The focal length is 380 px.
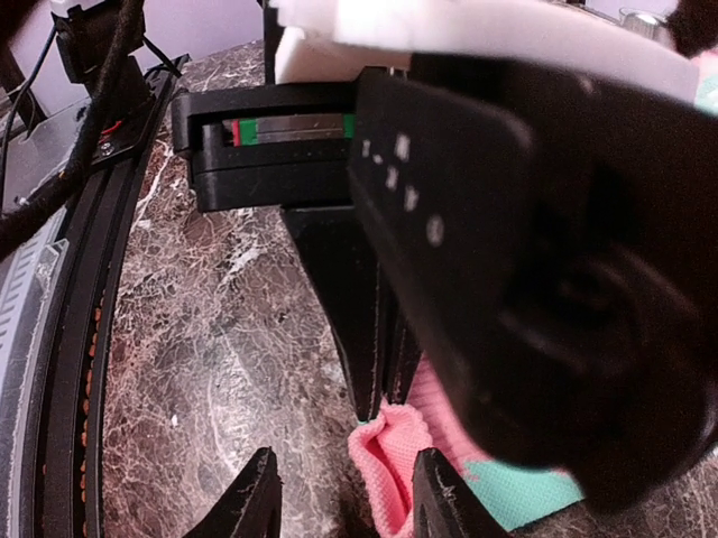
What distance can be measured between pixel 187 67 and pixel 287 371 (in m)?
0.48

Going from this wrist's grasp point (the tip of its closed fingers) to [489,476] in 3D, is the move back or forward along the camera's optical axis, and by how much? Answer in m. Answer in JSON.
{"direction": "forward", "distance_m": 0.018}

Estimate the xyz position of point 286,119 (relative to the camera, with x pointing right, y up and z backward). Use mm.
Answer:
(-13, 32, -78)

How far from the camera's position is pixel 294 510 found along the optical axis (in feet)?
0.39

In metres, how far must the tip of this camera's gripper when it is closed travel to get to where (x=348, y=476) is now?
0.04

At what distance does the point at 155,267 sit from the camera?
20.6 centimetres

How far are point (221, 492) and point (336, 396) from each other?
6.0 centimetres

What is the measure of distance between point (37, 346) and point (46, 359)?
0.01 m

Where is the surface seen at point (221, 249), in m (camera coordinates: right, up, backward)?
(-0.070, 0.011, -0.206)

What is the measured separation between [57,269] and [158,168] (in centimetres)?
11.4

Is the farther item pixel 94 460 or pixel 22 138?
pixel 22 138

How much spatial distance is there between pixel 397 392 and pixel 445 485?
48mm

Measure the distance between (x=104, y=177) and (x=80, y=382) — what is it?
20.6 centimetres

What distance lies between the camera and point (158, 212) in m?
0.24

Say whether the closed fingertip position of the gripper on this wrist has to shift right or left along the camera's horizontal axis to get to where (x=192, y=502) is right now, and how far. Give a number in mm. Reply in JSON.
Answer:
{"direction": "left", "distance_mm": 61}

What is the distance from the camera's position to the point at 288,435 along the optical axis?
0.14 metres

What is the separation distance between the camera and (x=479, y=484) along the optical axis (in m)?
0.11

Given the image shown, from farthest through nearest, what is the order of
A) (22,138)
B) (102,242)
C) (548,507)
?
(22,138) → (102,242) → (548,507)

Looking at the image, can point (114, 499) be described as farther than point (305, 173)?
Yes

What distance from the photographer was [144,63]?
486mm

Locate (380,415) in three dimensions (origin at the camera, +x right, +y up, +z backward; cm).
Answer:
(1.1, -4.9, -12.3)

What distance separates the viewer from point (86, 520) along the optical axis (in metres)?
0.12

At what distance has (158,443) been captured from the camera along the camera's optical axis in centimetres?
13.9

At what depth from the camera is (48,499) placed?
12.1 cm

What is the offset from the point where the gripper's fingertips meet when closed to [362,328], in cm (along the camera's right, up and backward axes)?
(0.4, 3.6, -0.8)

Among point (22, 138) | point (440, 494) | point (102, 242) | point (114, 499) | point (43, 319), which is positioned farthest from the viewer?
point (22, 138)

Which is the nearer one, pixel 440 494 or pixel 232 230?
pixel 440 494
